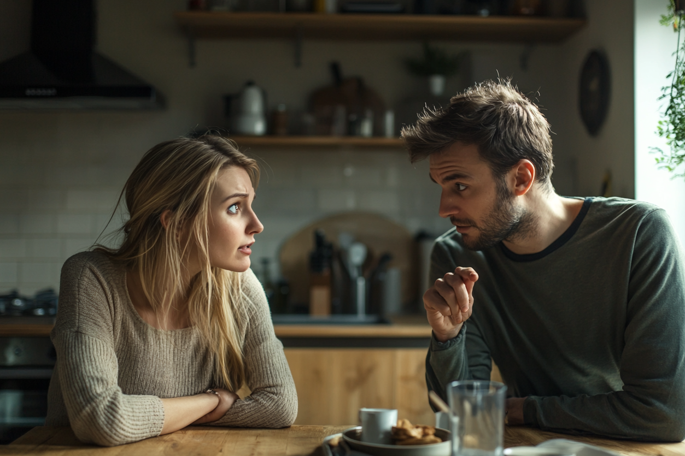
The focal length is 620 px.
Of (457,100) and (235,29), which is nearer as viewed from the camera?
(457,100)

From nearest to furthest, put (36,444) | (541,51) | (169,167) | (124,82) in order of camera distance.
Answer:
(36,444)
(169,167)
(124,82)
(541,51)

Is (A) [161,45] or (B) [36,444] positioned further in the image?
(A) [161,45]

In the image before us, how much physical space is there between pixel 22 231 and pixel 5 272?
0.22 metres

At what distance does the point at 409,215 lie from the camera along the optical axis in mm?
3215

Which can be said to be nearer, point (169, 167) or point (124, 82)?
point (169, 167)

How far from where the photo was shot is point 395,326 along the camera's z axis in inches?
101

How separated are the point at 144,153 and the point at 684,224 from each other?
8.08 feet

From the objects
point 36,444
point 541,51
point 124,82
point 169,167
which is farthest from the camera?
point 541,51

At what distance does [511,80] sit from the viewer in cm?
312

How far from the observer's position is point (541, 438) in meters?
1.18

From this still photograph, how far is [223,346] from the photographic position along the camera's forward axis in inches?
55.6

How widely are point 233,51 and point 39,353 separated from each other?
170 centimetres

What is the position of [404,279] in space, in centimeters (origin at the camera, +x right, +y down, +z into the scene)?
(32, 26, 317)

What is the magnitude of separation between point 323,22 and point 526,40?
1.05m

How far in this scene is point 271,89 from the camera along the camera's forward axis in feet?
10.5

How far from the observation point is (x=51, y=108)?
2.91m

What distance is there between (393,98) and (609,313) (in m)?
2.02

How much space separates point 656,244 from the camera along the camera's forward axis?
1.35 metres

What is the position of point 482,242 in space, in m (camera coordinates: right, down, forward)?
(0.34, 0.04, 1.49)

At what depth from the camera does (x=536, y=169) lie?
59.1 inches

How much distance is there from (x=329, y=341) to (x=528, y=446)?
158 centimetres

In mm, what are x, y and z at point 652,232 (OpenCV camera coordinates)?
(683, 11, 1361)
